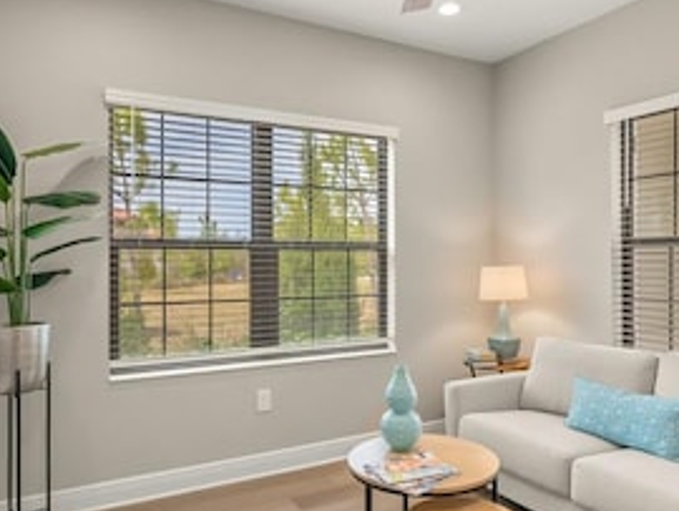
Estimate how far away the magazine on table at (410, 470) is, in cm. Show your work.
Opposite edges: (363, 466), (453, 476)
Real span ≈ 33.8 cm
Span in pixels = √((453 − 363)² + (476 − 466)²) = 91 px
Focal length ≈ 570 px
Distance from the camera = focal length × real span / span in pixels = 570 × 33.8 / 91 = 211.7 cm
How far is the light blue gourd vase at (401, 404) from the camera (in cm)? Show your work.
Opposite edges: (401, 365), (401, 453)
Real span ≈ 35.0 cm
Span in pixels = 453 − 365 = 88 px
Distance from the camera = focal length × real span / span in pixels = 570 × 35.0 / 88 = 226.7 cm
